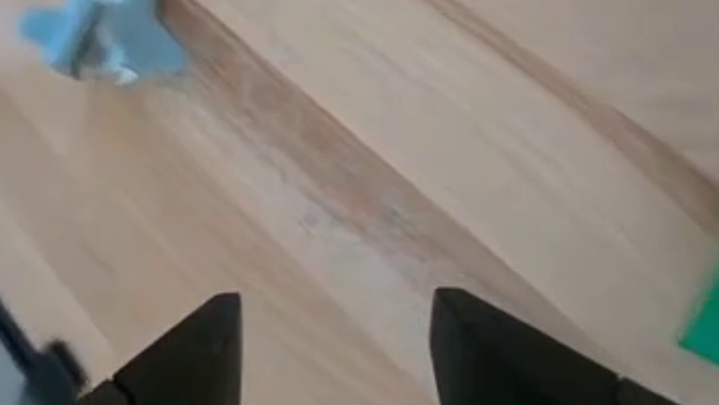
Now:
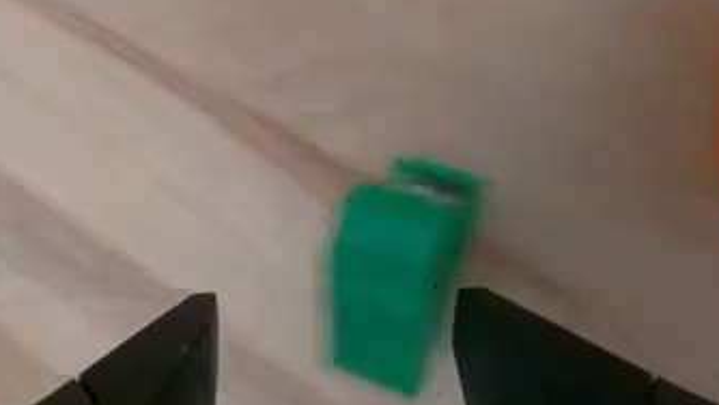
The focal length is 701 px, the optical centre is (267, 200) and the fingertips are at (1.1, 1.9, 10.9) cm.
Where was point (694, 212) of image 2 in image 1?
out of view
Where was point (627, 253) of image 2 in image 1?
out of view
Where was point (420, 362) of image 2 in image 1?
out of view
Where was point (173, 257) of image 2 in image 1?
[509, 230]
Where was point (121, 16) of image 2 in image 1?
[520, 26]
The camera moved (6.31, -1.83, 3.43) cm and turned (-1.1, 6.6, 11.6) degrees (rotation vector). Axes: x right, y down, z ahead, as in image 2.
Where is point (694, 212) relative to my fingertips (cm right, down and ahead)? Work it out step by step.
In image 1: out of view, so can't triangulate
Depth ≈ 10.2 cm
Right of the camera = (x − centre x) × depth ÷ focal length = (694 − 267) × 10.2 ÷ 701 = 6.2 cm
Down from the camera = (y − centre y) × depth ÷ focal length = (212 − 200) × 10.2 ÷ 701 = 0.2 cm
From the fingertips = (right, down, depth) − fingertips = (6.2, 0.2, 10.2) − (1.1, 1.9, 10.9) = (5.1, -1.7, -0.7) cm
Would the fingertips close on that exact spot? no
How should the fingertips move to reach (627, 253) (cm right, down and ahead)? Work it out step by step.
In image 1: out of view, so can't triangulate
Depth ≈ 10.8 cm
Right of the camera = (x − centre x) × depth ÷ focal length = (627 − 267) × 10.8 ÷ 701 = 5.5 cm
Down from the camera = (y − centre y) × depth ÷ focal length = (253 − 200) × 10.8 ÷ 701 = 0.8 cm
From the fingertips = (right, down, depth) − fingertips = (5.5, 0.8, 10.8) − (1.1, 1.9, 10.9) = (4.4, -1.1, -0.1) cm
Would the fingertips close on that exact spot? maybe
